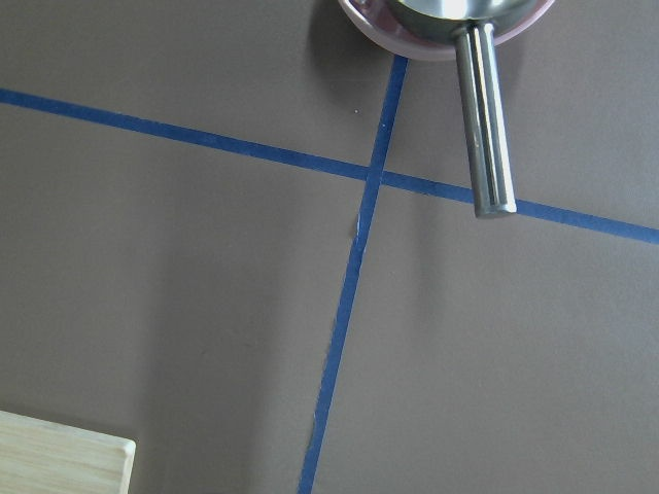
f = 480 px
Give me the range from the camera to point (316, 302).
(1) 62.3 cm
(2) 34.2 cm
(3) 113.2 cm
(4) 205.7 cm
2
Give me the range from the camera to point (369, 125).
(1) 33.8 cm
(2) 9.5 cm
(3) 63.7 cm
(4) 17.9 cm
1
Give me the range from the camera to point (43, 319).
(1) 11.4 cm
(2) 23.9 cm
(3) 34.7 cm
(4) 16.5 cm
3
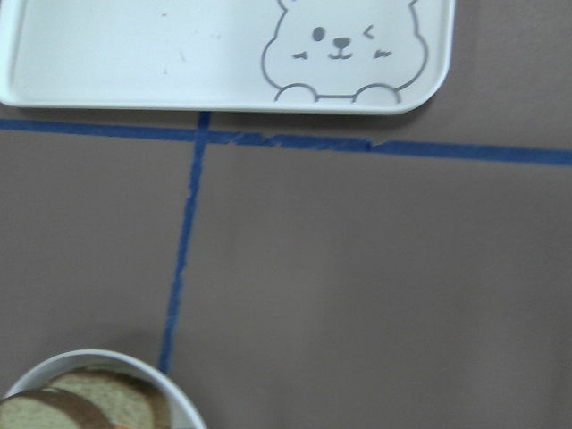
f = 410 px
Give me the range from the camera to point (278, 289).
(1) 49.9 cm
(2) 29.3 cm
2
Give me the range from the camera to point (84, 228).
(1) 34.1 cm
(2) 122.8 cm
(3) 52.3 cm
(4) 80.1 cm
1
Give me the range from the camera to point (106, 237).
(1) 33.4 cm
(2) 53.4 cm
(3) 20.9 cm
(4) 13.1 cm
1
